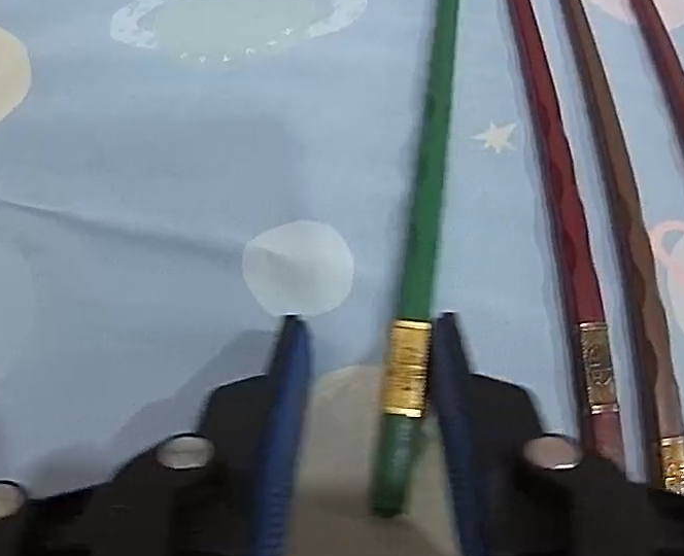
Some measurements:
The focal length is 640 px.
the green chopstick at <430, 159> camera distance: 14.9 centimeters
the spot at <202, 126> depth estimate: 15.4 centimeters
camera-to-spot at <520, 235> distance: 14.2 centimeters
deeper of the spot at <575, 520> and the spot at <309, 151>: The spot at <309, 151>
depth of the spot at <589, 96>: 15.6 centimeters
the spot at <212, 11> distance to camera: 17.0 centimeters
